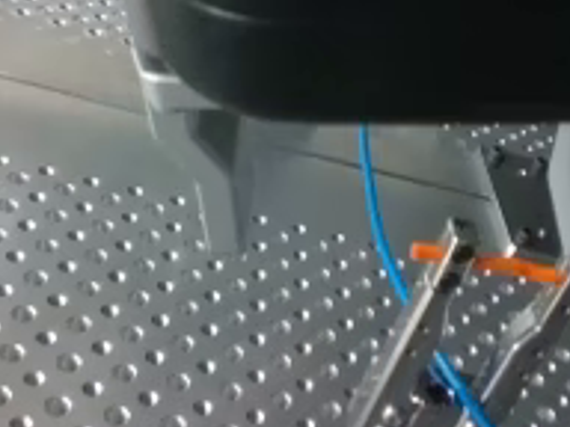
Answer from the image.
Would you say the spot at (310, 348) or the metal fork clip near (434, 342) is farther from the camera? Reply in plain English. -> My answer is the spot at (310, 348).
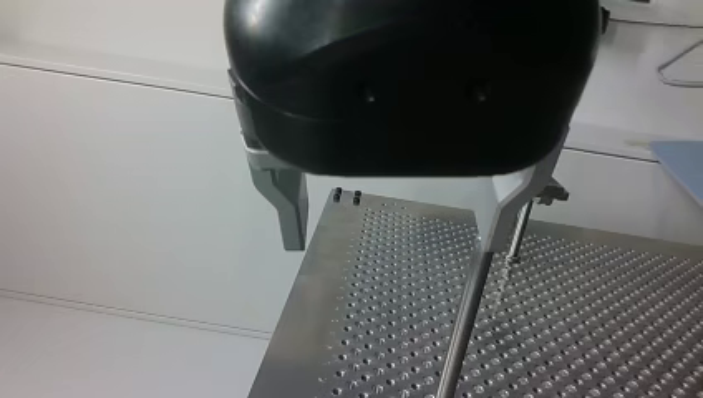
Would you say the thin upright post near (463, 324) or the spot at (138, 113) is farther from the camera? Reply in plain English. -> My answer is the spot at (138, 113).
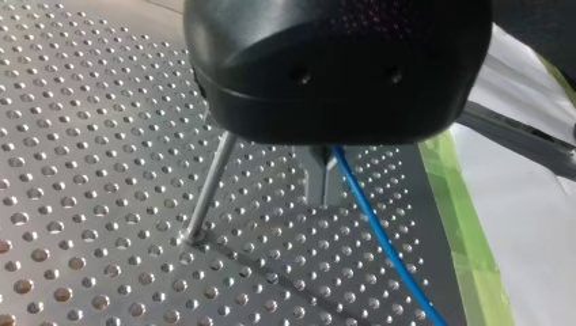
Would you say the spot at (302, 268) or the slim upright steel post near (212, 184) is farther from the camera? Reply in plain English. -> My answer is the spot at (302, 268).
